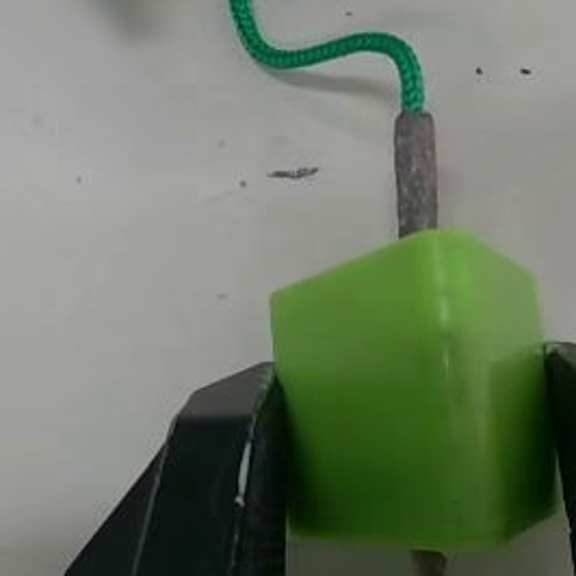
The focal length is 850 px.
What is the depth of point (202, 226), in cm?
11.3
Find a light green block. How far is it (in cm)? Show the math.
Position in the image: (416, 388)
Edges: (398, 242), (430, 550)
Size in pixels = √((430 - 398)² + (550 - 242)²) = 310 px
Real size ≈ 3.0 cm
Distance from the camera = focal length · real size / size in pixels = 850 · 3.0 / 310 = 8.2 cm
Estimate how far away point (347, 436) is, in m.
0.09
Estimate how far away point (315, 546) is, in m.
0.10
